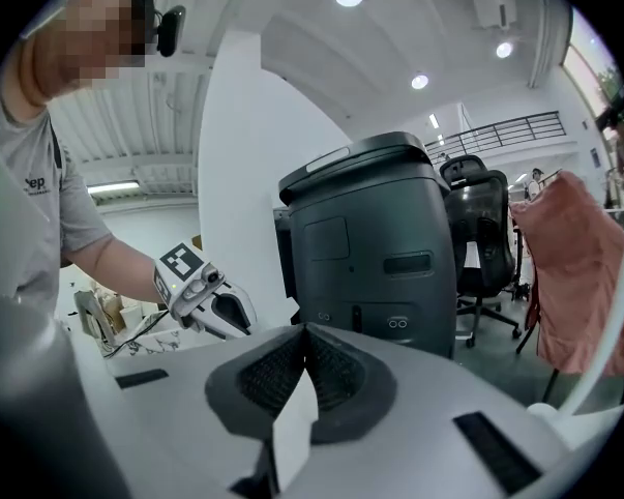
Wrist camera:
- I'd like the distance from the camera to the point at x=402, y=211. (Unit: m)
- 0.35 metres
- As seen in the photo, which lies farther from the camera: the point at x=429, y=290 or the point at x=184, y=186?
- the point at x=184, y=186
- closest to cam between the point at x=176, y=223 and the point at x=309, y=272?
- the point at x=309, y=272
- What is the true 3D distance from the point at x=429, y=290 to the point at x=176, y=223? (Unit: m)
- 4.43 metres
